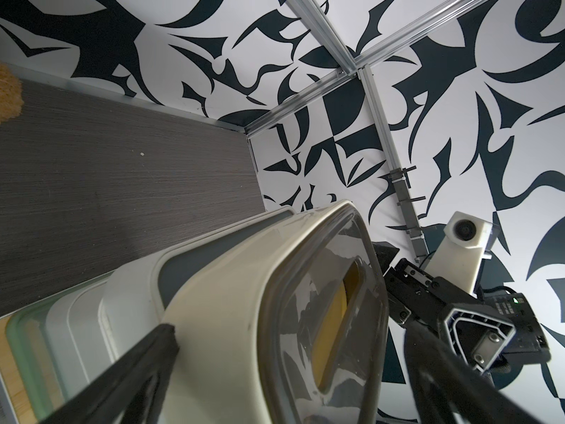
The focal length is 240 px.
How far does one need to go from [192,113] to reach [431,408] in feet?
2.545

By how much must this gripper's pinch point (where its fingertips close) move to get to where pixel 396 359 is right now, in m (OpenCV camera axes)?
(0.356, 0.383, 0.655)

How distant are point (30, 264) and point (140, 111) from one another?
1.169 feet

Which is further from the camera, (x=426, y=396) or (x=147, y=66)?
(x=147, y=66)

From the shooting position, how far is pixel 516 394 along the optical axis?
603mm

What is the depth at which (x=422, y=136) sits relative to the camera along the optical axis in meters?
0.655

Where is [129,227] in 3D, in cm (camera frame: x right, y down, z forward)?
(-30.4, 2.7, 47.3)

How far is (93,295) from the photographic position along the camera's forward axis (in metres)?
0.174

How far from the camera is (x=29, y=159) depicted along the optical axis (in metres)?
0.377

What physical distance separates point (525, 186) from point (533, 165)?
4.7 cm

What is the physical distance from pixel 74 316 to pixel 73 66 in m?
0.481

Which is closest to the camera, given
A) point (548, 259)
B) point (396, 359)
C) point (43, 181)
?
point (43, 181)

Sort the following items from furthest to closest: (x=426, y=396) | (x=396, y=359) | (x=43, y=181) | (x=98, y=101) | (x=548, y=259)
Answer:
(x=396, y=359), (x=548, y=259), (x=98, y=101), (x=43, y=181), (x=426, y=396)

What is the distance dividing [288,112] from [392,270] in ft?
2.246

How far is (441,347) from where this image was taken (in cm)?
7.9

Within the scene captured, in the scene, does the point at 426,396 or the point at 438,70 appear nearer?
the point at 426,396

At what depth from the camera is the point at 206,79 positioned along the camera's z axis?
59.9 cm

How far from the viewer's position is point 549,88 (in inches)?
20.31

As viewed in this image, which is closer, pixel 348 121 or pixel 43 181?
pixel 43 181

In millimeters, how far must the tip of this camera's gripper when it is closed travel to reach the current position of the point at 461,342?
195

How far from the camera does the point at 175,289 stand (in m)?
0.140

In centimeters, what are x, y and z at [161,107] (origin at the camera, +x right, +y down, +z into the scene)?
(-31.5, -25.5, 61.2)

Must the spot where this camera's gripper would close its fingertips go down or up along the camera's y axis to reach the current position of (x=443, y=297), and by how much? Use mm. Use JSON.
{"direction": "down", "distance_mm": 34}

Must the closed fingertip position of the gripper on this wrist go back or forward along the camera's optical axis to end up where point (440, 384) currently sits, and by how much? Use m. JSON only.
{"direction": "back", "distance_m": 0.022}

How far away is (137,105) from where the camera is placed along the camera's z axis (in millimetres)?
564

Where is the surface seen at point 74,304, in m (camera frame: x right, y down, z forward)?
(-0.161, 0.067, 0.187)

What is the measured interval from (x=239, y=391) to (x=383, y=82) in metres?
0.801
